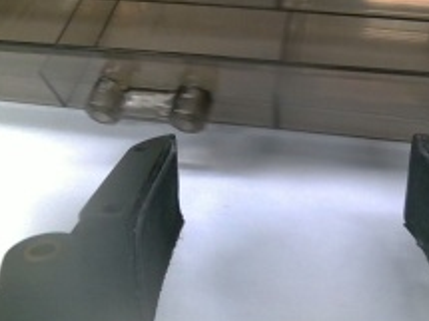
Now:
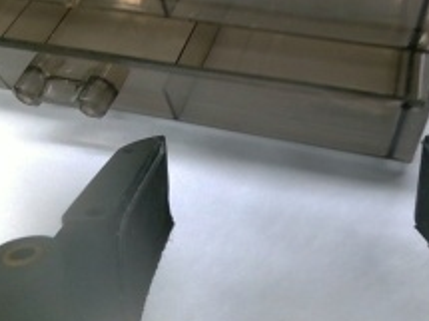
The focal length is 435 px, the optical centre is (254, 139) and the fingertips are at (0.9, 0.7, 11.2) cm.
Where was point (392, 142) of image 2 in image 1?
out of view
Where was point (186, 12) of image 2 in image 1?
[298, 2]
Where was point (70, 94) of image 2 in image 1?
[159, 108]
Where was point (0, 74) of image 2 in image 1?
[56, 89]
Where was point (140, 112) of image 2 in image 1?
[237, 123]
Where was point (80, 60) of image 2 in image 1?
[166, 66]
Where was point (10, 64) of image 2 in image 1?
[71, 76]
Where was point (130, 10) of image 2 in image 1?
[231, 4]
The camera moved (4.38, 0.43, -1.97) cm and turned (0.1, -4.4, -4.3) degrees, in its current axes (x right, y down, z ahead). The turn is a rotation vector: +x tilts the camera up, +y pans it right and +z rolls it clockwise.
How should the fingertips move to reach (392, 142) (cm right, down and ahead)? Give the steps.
Match in image 1: out of view, so can't triangulate
Estimated depth ~ 13.5 cm
Right of the camera = (x - centre x) * depth / focal length = (392 - 254) * 13.5 / 435 = 4.3 cm
Down from the camera = (y - centre y) * depth / focal length = (142 - 139) * 13.5 / 435 = 0.1 cm
From the fingertips = (right, down, depth) - fingertips = (4.3, 0.1, 13.5) - (0.9, 0.7, 11.2) = (3.4, -0.6, 2.3) cm
If I closed now, would that point be between the fingertips? no
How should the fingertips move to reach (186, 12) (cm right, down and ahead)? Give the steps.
Match in image 1: (298, 2)
Lens distortion: small
Without the rotation = (298, 2) rotated by (-0.1, 4.4, 4.3) degrees = (342, 6)
Parallax in x = 342 - 186 = 156 px
Pixels from centre = 342 - 254 = 88 px
Depth = (focal length * move right - pixels from centre * move ahead) / parallax = (435 * 4.38 - 88 * (-1.97)) / 156 = (1905.3 - (-173.36)) / 156 = 2078.66 / 156 = 13.3 cm
Right of the camera = (x - centre x) * depth / focal length = (186 - 254) * 13.3 / 435 = -2.1 cm
Down from the camera = (y - centre y) * depth / focal length = (12 - 139) * 13.3 / 435 = -3.9 cm
From the fingertips = (right, down, depth) - fingertips = (-2.1, -3.9, 13.3) - (0.9, 0.7, 11.2) = (-3.0, -4.6, 2.1) cm
If I closed now, would that point be between the fingertips? no
